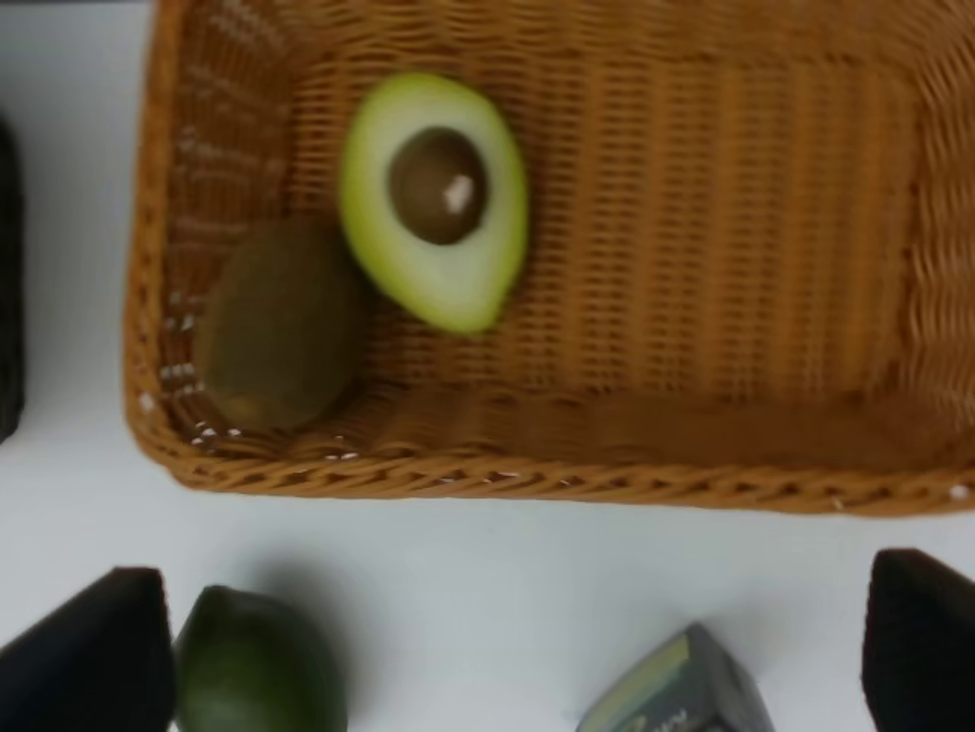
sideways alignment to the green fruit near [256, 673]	Left by 7.9 centimetres.
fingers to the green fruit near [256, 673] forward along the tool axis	14.3 centimetres.
